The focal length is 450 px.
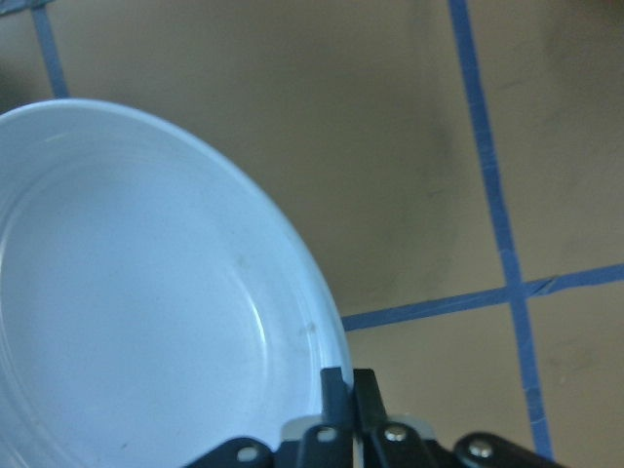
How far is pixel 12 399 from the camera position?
0.657ft

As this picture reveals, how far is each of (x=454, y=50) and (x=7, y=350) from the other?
0.272m

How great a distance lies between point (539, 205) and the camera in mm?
262

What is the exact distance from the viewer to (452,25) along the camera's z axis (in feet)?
0.830

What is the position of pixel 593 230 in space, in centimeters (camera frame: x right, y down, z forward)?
(16.0, 0.0, 26.0)

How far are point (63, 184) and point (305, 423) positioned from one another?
129 mm

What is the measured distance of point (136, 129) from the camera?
0.502 ft

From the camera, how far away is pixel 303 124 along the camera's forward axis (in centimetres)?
26.8

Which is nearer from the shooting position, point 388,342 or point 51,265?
point 51,265

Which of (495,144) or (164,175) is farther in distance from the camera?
(495,144)

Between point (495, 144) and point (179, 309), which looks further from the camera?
point (495, 144)

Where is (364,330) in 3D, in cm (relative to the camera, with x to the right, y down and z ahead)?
(2.9, 6.2, 28.2)

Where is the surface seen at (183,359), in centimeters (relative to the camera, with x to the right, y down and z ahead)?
(-5.5, 5.3, 18.6)

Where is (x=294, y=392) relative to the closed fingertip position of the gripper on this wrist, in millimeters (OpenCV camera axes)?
(-20, 3, 15)

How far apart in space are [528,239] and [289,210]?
0.470 feet

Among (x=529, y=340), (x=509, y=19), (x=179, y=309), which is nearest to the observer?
(x=179, y=309)

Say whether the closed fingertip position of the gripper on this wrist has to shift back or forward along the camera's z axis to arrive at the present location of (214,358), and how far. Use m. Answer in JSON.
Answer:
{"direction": "forward", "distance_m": 0.024}

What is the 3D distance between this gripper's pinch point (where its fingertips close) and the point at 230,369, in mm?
52

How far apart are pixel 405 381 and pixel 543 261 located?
0.111 meters

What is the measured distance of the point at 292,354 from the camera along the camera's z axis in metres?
0.173

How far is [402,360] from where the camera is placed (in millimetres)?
282

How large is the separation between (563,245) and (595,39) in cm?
11.6

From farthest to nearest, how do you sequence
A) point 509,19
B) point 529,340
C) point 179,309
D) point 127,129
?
point 529,340
point 509,19
point 179,309
point 127,129

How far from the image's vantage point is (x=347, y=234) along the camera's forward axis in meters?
0.275

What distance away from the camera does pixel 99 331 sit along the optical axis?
0.631ft

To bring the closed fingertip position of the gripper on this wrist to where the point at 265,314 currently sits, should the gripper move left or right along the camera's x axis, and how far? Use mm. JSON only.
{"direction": "left", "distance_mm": 31}

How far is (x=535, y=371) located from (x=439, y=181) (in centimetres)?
13.1
